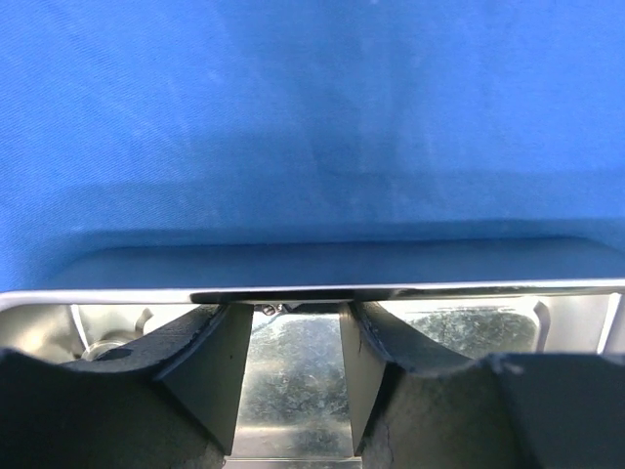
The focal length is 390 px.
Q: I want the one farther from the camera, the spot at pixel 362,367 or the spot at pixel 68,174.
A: The spot at pixel 68,174
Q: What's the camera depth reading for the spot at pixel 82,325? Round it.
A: 0.16 m
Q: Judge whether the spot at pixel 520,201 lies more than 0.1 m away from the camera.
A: Yes
